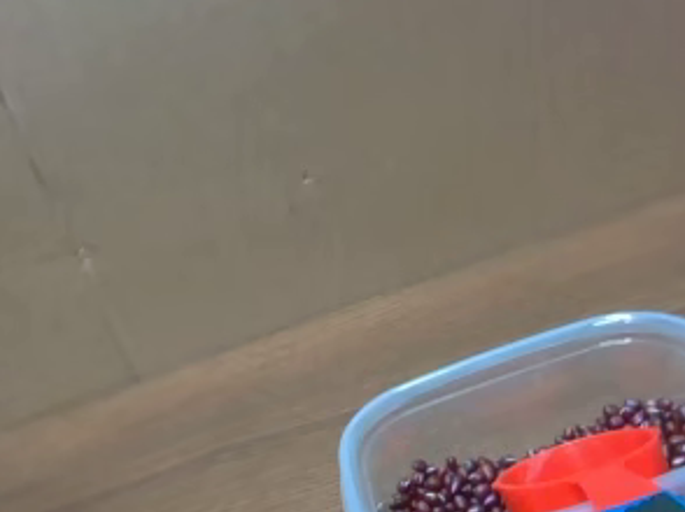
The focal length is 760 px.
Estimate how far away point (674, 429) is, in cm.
30.9
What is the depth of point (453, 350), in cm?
50.5
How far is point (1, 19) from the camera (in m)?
0.538
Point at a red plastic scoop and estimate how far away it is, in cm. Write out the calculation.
Location: (551, 485)
Edge pixels: (503, 499), (664, 453)
Span in the image = √((664 - 503)² + (499 - 453)²) = 167 px
True span ≈ 6.2 cm
Depth = focal length · true span / span in the image = 760 · 6.2 / 167 = 28.2 cm
